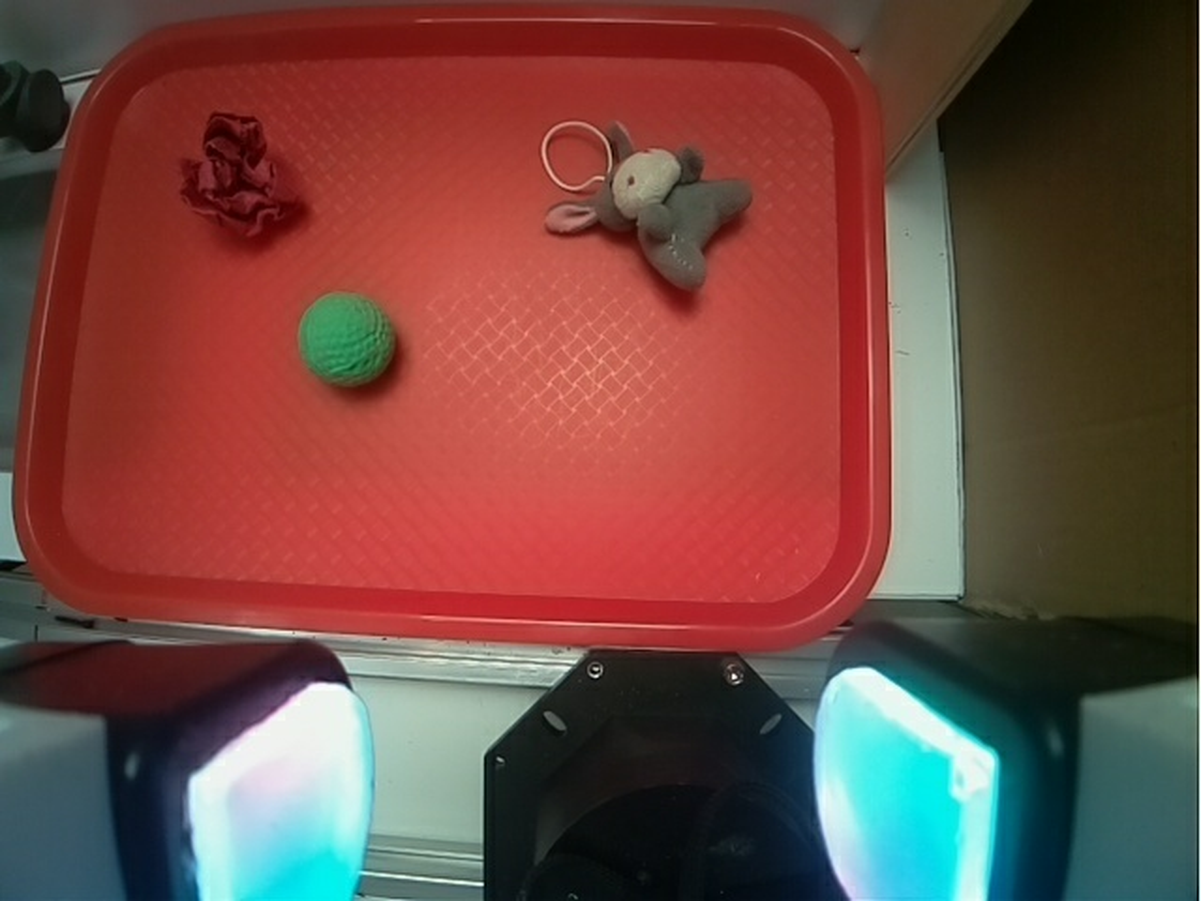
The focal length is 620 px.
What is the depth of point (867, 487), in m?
0.272
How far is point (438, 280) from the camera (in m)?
0.295
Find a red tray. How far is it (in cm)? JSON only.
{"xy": [488, 609], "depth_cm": 27.6}
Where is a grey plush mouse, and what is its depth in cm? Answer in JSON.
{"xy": [659, 201], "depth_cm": 25.6}
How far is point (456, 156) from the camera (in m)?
0.300
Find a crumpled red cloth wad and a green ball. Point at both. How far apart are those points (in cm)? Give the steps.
Crumpled red cloth wad: at (237, 175), depth ≈ 27.0 cm
Green ball: at (348, 340), depth ≈ 25.8 cm
Gap in the image plane ≈ 9.8 cm
Depth gap = 27.0 − 25.8 = 1.2 cm
Total distance = √(gap in the image plane² + depth gap²) = √(9.8² + 1.2²) = 9.9 cm
